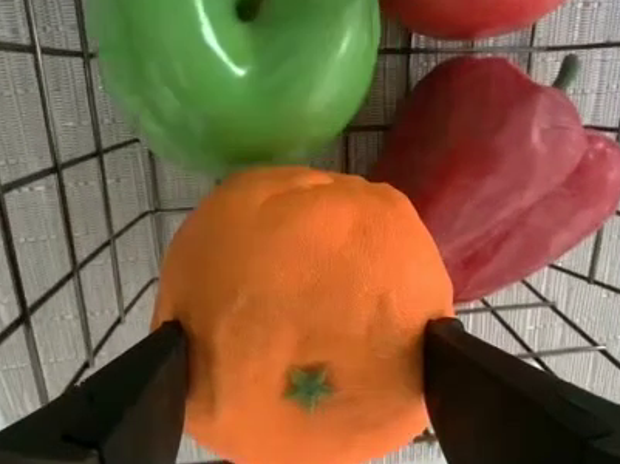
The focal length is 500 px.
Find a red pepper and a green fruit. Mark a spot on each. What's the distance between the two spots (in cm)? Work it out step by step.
Red pepper: pixel (497, 164), depth: about 13.9 cm
Green fruit: pixel (234, 58), depth: about 12.3 cm
Difference in the image plane: about 7.5 cm
Depth difference = 13.9 - 12.3 = 1.6 cm
Distance = sqrt(difference in the image plane^2 + depth difference^2) = sqrt(7.5^2 + 1.6^2) = 7.7 cm
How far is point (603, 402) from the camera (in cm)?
6.9
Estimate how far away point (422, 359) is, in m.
0.10
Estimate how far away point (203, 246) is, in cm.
10.1
